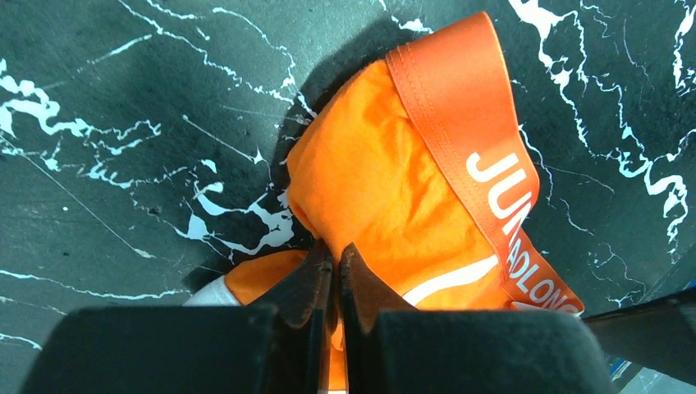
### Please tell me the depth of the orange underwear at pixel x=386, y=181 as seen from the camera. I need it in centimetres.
12.8 centimetres

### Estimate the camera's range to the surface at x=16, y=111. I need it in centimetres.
9.4 centimetres

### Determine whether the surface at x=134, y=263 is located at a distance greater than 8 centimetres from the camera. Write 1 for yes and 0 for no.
1

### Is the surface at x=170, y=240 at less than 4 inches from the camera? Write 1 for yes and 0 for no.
0

